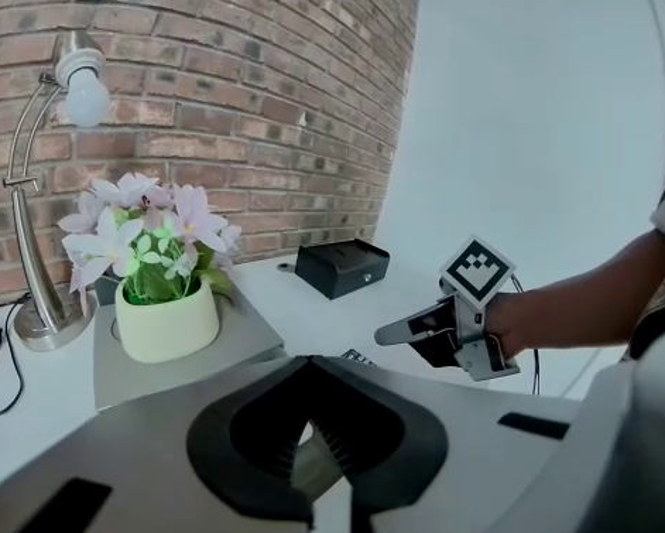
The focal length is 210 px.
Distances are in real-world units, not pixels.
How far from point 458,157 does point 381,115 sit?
1.098 feet

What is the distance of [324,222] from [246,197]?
309mm

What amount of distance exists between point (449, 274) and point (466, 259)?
0.086 ft

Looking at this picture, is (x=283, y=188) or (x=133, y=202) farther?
(x=283, y=188)

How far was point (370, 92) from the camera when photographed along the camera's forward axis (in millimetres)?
615

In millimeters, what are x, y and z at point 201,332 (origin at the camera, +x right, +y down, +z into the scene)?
(-155, 82, 223)

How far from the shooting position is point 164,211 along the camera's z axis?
0.492 ft

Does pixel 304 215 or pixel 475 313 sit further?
pixel 304 215

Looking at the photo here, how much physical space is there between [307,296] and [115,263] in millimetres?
396

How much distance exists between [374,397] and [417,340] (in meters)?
0.209

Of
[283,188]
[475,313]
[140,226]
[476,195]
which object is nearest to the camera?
[140,226]

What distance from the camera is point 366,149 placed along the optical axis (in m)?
0.727

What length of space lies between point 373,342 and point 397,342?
139 millimetres

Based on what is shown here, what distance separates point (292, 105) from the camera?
44.9 cm

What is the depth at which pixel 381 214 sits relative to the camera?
3.232 ft

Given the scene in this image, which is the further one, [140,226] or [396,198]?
[396,198]

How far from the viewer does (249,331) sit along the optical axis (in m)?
0.283

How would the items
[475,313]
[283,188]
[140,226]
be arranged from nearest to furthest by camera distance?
[140,226], [475,313], [283,188]

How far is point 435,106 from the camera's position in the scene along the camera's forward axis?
0.712 meters

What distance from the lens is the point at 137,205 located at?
0.142 m

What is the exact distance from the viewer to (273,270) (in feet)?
1.828

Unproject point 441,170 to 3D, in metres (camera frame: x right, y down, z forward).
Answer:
(0.443, -0.376, 0.774)

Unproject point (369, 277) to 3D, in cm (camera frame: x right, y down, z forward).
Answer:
(10.0, 3.1, 57.9)
